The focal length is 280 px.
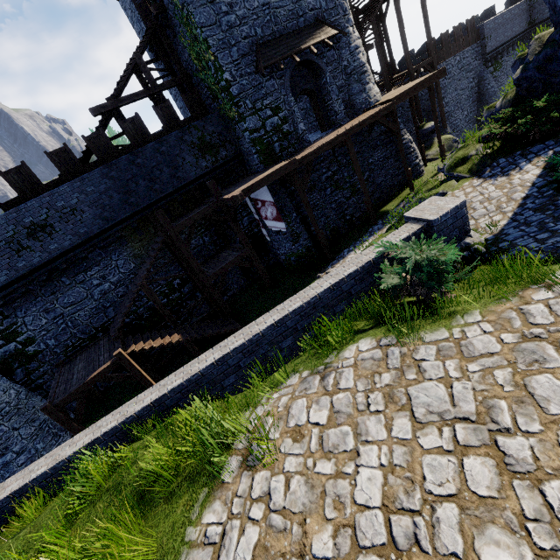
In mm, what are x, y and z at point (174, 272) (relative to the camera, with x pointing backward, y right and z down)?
(-17484, -6584, -464)

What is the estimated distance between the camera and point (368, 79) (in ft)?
60.5

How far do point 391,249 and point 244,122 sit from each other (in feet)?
46.4

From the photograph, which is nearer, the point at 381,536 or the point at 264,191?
the point at 381,536

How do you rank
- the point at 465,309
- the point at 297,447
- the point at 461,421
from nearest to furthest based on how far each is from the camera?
the point at 461,421 → the point at 297,447 → the point at 465,309

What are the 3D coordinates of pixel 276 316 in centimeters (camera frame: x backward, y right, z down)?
(-619, -7, 80)

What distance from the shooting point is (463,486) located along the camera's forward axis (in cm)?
248

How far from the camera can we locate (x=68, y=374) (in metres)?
12.7

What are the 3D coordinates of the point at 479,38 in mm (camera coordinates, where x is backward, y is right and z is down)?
(-27625, 19640, -23870)

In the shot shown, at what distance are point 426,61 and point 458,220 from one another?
1008 inches

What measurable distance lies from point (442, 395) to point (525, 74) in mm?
15547

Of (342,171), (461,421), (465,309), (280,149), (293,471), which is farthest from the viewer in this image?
(342,171)

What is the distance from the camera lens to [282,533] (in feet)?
9.20

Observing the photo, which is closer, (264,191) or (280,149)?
(264,191)

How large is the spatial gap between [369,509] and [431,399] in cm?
133

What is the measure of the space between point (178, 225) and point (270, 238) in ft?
22.7

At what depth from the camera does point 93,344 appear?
14.3 meters

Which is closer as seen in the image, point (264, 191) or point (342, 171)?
point (264, 191)

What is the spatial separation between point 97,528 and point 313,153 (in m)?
15.5

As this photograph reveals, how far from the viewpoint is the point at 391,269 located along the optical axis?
5.28 meters

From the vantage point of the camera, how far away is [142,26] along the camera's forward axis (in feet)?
61.0

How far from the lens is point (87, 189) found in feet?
46.2

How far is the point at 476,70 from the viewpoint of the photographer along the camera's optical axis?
28.5 metres
